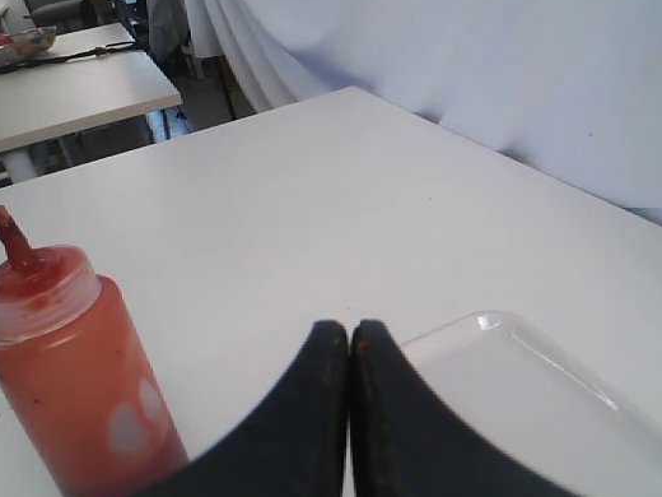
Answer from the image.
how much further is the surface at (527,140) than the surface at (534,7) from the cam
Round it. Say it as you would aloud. Nine centimetres
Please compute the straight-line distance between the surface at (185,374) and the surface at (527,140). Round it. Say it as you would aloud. Forty-four centimetres
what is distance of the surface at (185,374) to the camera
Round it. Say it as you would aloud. Forty-nine centimetres
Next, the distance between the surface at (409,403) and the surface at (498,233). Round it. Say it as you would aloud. Fifty-two centimetres
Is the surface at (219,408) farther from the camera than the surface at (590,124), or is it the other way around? The surface at (590,124)
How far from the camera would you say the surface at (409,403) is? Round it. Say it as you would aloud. Nine centimetres
